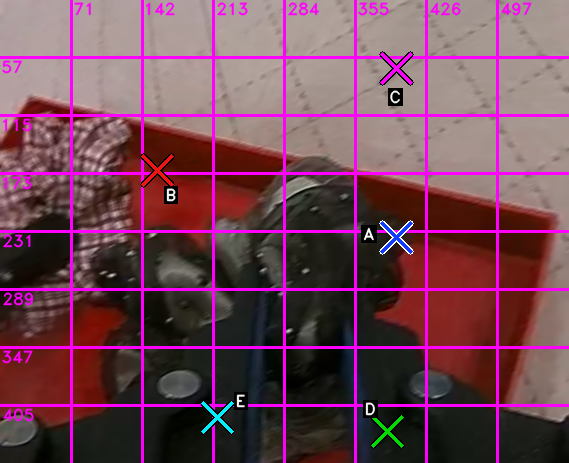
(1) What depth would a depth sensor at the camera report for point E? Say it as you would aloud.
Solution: eight centimetres
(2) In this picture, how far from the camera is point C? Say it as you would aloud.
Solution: twenty-one centimetres
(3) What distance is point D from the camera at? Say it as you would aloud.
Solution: seven centimetres
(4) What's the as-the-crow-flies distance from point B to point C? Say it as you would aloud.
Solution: eleven centimetres
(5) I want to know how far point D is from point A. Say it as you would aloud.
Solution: six centimetres
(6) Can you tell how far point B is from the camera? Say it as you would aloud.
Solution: twenty-three centimetres
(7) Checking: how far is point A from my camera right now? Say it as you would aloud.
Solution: thirteen centimetres
